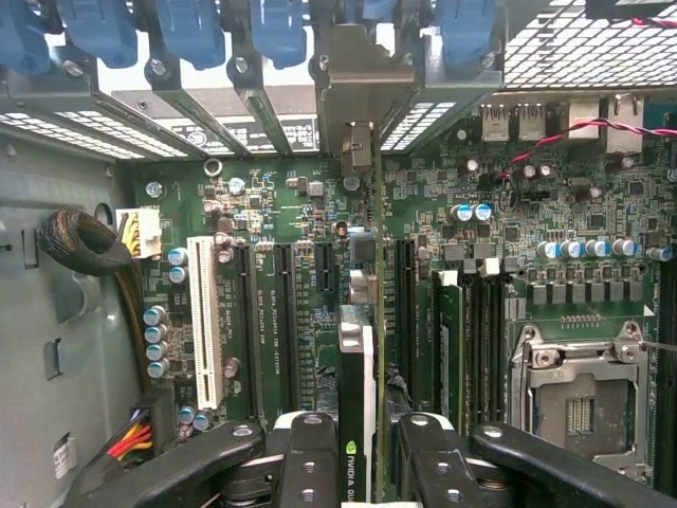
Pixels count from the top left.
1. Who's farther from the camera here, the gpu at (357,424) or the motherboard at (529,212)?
The motherboard.
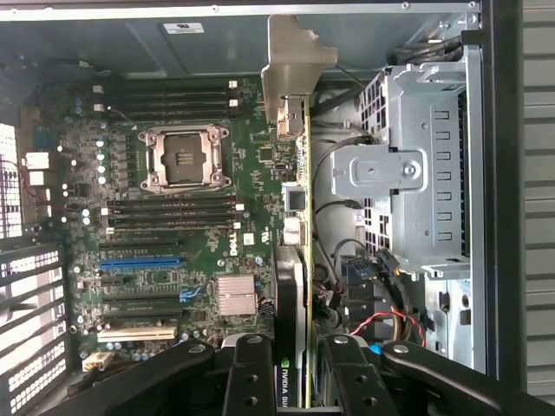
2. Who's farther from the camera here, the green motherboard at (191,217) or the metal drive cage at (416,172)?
The green motherboard.
